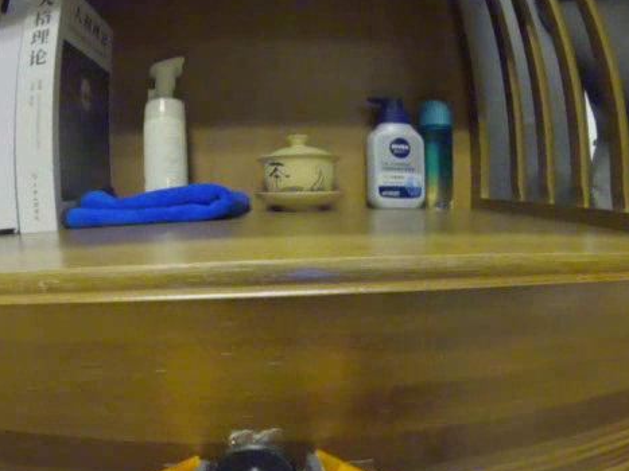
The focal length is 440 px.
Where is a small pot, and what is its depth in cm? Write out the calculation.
Location: (298, 167)
Edges: (261, 162), (336, 162)
Size in pixels = 336 − 261 = 75 px
Physical size ≈ 7.5 cm
Depth = focal length × physical size ÷ size in pixels = 440 × 7.5 ÷ 75 = 44.0 cm
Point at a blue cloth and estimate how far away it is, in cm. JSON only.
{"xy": [202, 201], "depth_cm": 35.2}
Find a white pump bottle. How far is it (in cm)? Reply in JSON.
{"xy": [166, 113], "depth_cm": 42.3}
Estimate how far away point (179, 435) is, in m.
0.132
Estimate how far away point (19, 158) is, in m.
0.318
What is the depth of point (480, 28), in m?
0.377
